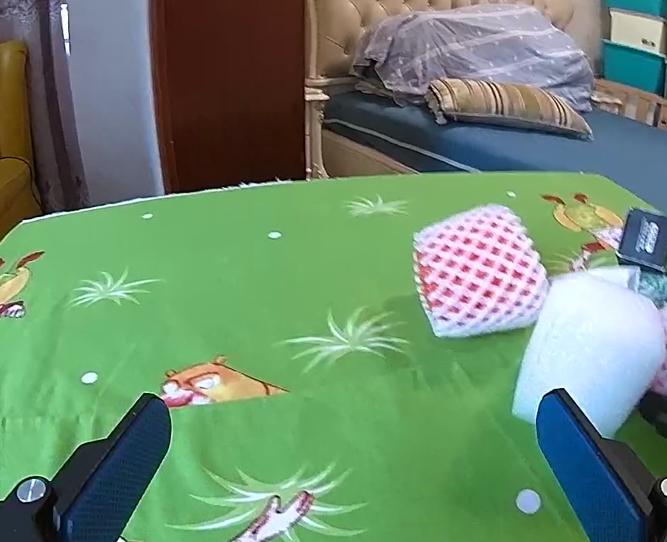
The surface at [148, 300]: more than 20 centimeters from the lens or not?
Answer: yes
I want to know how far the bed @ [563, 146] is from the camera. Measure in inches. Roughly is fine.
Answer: around 47 inches
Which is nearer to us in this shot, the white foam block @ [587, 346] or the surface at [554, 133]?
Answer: the white foam block @ [587, 346]
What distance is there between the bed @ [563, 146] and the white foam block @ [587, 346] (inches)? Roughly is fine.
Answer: around 50 inches
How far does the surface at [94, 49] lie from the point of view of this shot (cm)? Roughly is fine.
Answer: around 114 centimeters
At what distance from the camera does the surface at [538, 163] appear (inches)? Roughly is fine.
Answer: around 41 inches
